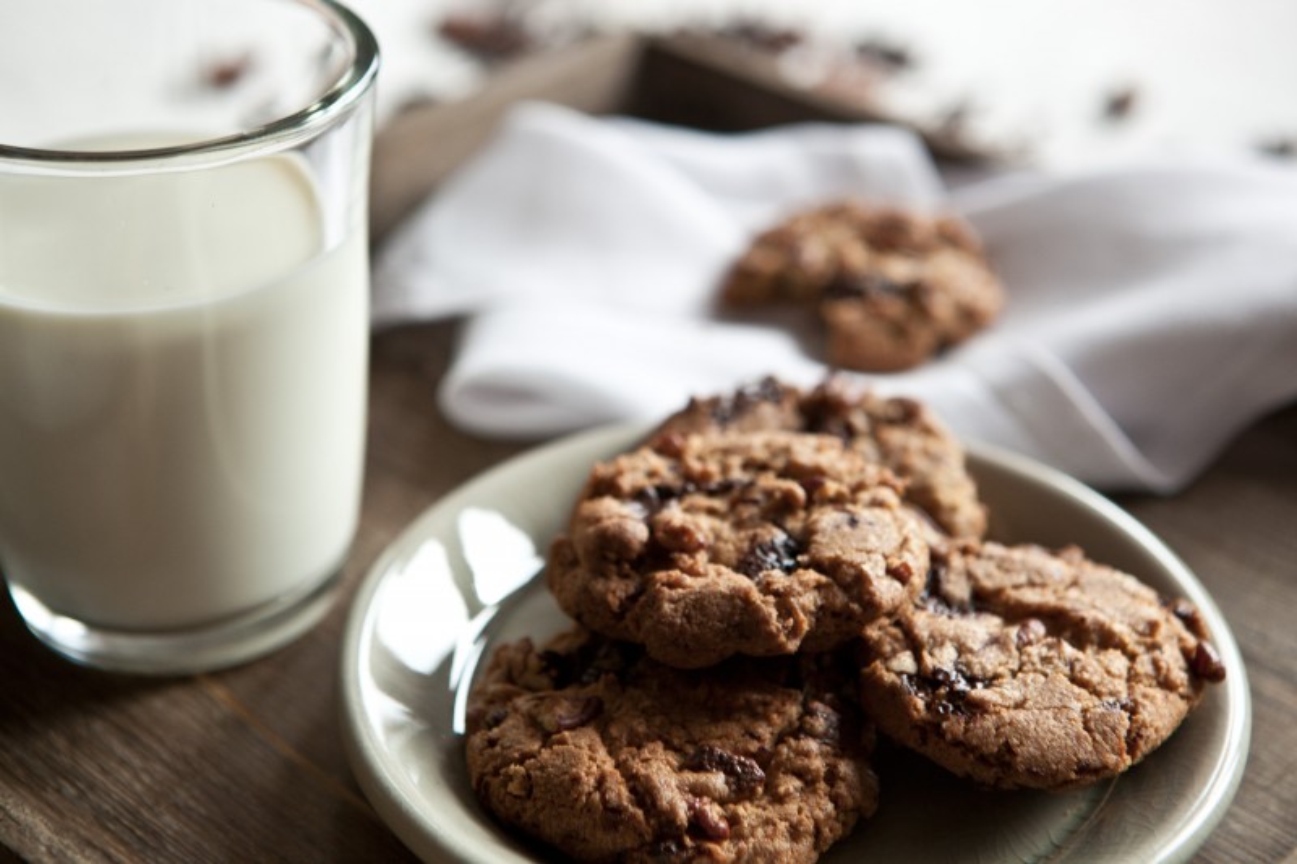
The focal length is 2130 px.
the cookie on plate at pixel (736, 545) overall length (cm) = 6.9
